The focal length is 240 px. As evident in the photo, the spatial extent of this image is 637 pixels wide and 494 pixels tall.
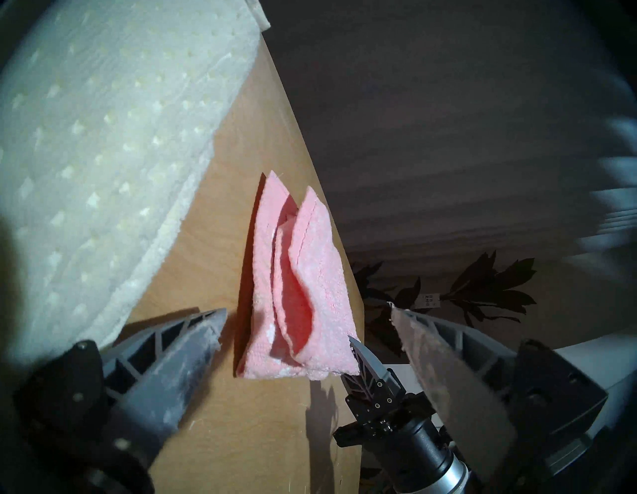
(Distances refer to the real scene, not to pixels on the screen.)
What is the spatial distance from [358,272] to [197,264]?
1326 mm

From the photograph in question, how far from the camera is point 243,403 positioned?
0.154 m

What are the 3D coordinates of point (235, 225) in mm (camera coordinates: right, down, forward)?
(-56, -14, 171)

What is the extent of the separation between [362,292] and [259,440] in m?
1.221

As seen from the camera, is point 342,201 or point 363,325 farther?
point 342,201

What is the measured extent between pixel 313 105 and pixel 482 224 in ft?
3.181

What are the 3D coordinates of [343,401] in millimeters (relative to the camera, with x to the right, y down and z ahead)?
(51, 272, 399)

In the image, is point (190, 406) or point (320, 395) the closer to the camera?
point (190, 406)

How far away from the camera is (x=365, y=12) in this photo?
56.8 cm

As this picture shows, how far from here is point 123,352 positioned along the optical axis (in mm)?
62

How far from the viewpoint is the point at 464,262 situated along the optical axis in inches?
53.38

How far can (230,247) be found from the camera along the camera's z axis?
0.540ft

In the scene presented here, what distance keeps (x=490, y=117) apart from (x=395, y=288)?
0.901 m

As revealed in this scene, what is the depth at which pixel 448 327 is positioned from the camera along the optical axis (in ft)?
0.266

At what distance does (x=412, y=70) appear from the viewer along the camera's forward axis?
0.676 metres

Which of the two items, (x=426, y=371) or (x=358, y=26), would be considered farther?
(x=358, y=26)

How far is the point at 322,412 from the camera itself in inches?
11.74

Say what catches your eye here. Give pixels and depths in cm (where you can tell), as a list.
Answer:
- pink towel [299,285]: 19.4 cm
- cream towel [103,155]
